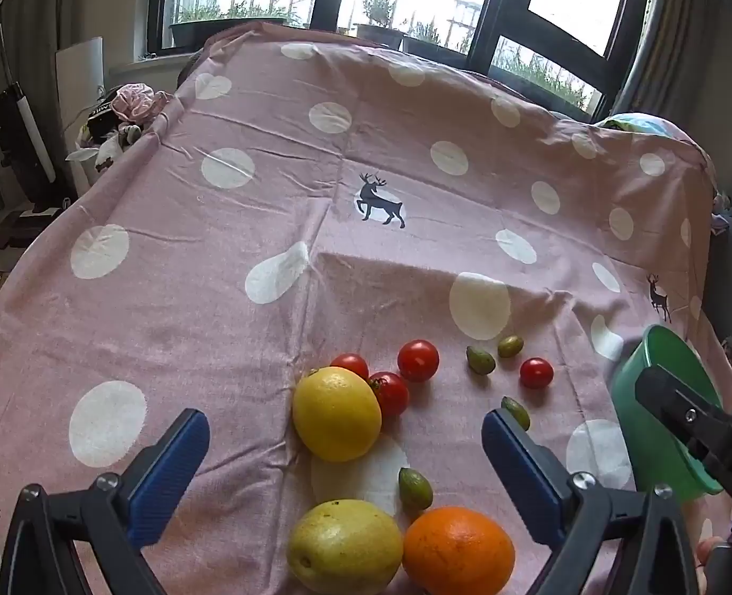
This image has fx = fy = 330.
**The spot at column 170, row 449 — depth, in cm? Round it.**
8cm.

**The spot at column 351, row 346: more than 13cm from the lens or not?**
Yep.

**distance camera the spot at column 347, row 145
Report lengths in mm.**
430mm.

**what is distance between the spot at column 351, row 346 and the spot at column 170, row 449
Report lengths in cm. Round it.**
17cm.

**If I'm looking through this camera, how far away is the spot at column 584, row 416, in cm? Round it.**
22cm.

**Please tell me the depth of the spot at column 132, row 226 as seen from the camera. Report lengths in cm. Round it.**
26cm.

